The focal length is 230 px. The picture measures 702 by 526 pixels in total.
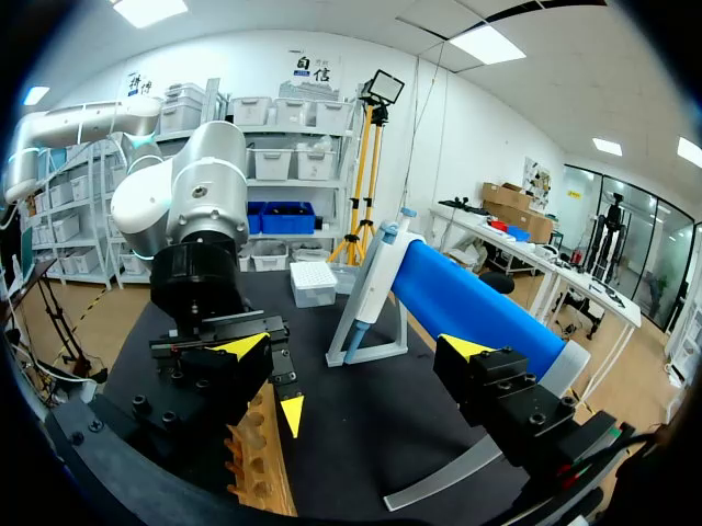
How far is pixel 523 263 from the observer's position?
8.965 feet

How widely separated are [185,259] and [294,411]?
5.47 inches

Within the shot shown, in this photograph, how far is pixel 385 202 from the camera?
8.282 ft

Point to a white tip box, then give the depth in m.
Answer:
(315,283), 0.554 m

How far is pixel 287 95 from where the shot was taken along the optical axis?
1.765 m

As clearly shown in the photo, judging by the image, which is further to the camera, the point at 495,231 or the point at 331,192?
the point at 331,192

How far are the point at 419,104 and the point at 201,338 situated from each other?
285.0cm

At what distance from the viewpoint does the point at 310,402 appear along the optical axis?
31.4 cm

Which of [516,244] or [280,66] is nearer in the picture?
[516,244]

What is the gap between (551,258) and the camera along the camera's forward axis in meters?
1.190

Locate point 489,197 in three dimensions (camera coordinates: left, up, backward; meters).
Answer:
(-1.826, 0.796, -2.703)

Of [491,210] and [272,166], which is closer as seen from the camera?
[272,166]

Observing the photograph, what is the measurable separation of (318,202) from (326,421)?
7.171 ft

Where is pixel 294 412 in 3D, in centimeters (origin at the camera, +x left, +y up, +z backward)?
(4.9, -12.5, -14.9)

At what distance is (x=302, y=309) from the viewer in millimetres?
548

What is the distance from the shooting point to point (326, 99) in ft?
6.195

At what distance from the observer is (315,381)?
355 mm

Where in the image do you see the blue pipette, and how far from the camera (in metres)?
[380,281], 0.262 metres

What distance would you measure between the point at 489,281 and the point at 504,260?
6.106 ft
